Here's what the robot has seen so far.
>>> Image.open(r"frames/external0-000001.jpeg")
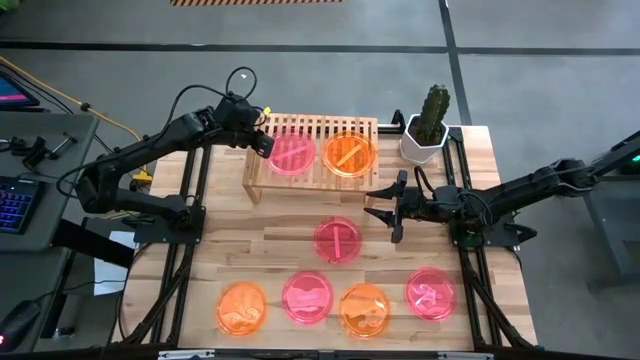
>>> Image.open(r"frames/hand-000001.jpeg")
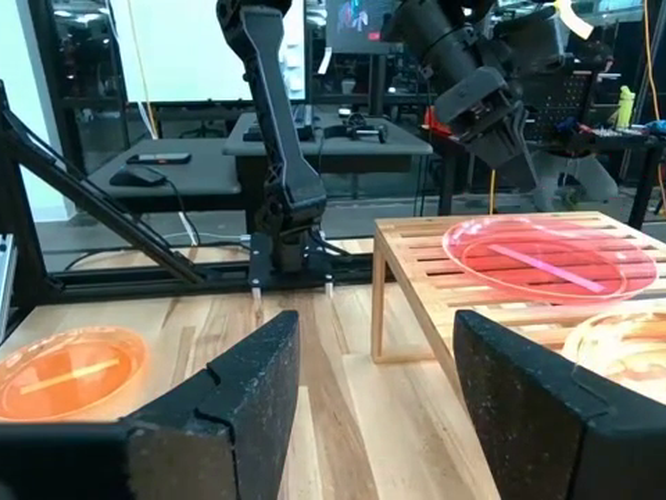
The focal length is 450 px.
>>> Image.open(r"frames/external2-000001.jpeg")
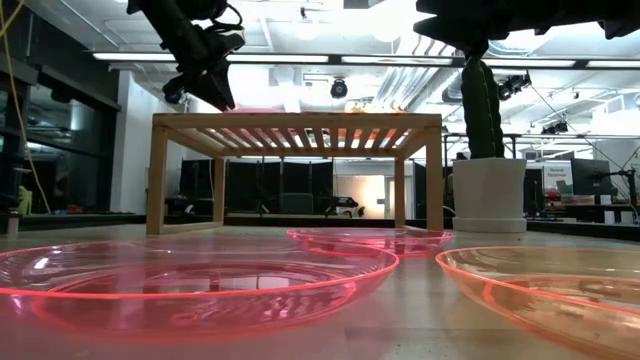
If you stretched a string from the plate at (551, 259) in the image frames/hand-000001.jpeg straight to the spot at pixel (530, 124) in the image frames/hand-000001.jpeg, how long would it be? Taking depth into account, the plate at (551, 259) in the image frames/hand-000001.jpeg and the spot at pixel (530, 124) in the image frames/hand-000001.jpeg are 214.5 cm apart.
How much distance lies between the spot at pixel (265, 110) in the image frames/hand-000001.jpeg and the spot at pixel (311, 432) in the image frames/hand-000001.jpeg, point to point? In the real scene, the spot at pixel (265, 110) in the image frames/hand-000001.jpeg and the spot at pixel (311, 432) in the image frames/hand-000001.jpeg are separated by 41.1 cm, point to point.
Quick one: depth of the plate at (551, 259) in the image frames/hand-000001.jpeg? The estimated depth of the plate at (551, 259) in the image frames/hand-000001.jpeg from the camera is 36.3 cm.
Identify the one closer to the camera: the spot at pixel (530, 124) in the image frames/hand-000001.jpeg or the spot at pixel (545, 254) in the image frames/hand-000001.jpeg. Comparing the spot at pixel (530, 124) in the image frames/hand-000001.jpeg and the spot at pixel (545, 254) in the image frames/hand-000001.jpeg, the smaller distance from the camera belongs to the spot at pixel (545, 254) in the image frames/hand-000001.jpeg.
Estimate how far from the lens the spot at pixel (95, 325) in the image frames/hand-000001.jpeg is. The spot at pixel (95, 325) in the image frames/hand-000001.jpeg appears at a camera distance of 57.9 cm.
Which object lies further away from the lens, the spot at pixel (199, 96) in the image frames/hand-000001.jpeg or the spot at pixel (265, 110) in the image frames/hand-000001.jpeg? Of the spot at pixel (199, 96) in the image frames/hand-000001.jpeg and the spot at pixel (265, 110) in the image frames/hand-000001.jpeg, the one sitting further away is the spot at pixel (199, 96) in the image frames/hand-000001.jpeg.
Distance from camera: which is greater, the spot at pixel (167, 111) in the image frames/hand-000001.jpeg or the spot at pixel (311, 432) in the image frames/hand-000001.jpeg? Of the two, the spot at pixel (167, 111) in the image frames/hand-000001.jpeg and the spot at pixel (311, 432) in the image frames/hand-000001.jpeg, the farther is the spot at pixel (167, 111) in the image frames/hand-000001.jpeg.
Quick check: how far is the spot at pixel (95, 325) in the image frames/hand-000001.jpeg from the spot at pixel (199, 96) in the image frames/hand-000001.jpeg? From the spot at pixel (95, 325) in the image frames/hand-000001.jpeg to the spot at pixel (199, 96) in the image frames/hand-000001.jpeg it is 263.0 cm.
